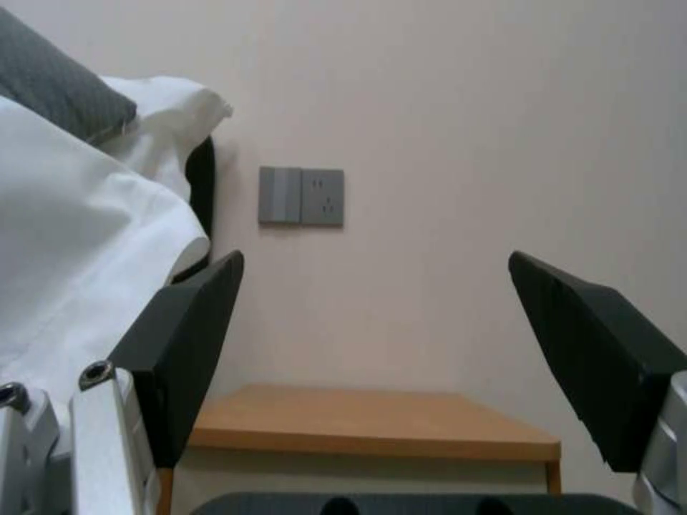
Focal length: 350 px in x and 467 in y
camera to the grey wall switch plate near <295, 195> distance pls
A. 38 cm
B. 73 cm
Answer:
B
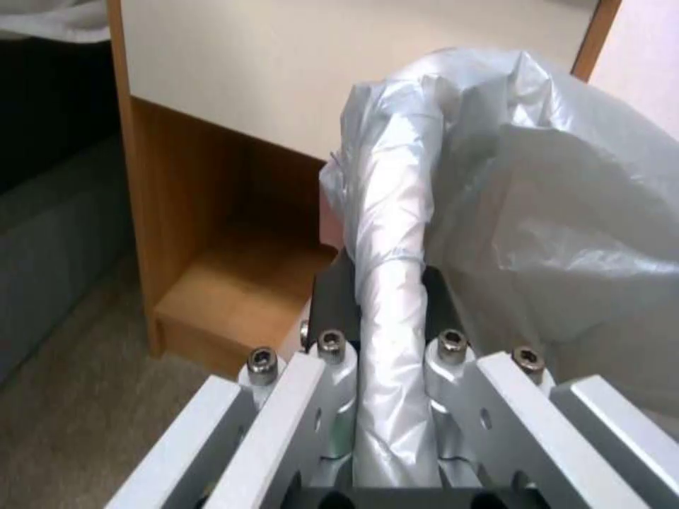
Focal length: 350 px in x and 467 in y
camera to pixel <638, 36> distance pls
A. 89 cm
B. 52 cm
Answer:
B
